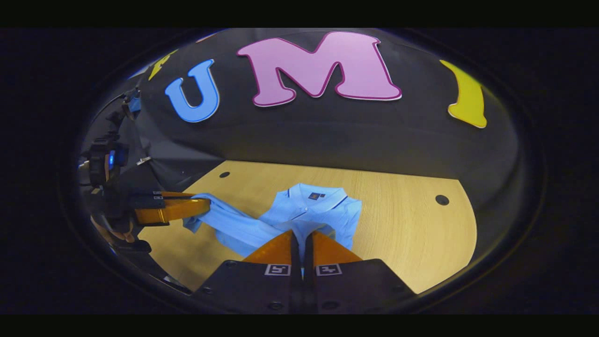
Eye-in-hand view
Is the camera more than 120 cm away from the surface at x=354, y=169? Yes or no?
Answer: no
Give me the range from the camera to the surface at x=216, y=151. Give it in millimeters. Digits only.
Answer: 655
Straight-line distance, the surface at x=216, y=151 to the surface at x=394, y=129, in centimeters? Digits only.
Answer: 75.3
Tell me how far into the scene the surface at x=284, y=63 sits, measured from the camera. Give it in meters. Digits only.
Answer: 0.280
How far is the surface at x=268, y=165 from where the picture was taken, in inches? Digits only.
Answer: 26.2
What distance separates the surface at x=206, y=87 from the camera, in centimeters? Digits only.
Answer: 36.0
